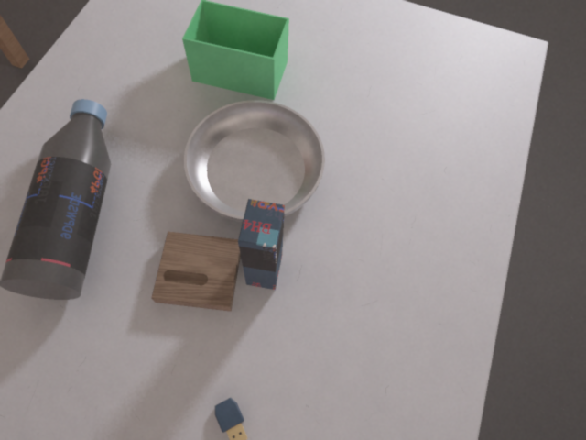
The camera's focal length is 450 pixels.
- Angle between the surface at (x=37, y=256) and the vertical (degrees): 80
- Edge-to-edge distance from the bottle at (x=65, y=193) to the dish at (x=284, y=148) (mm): 64
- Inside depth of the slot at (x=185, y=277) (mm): 5
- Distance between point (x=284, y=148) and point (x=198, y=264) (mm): 143
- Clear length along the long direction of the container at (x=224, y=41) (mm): 86
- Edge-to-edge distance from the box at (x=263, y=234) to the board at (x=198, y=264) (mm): 9
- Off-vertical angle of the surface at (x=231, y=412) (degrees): 90
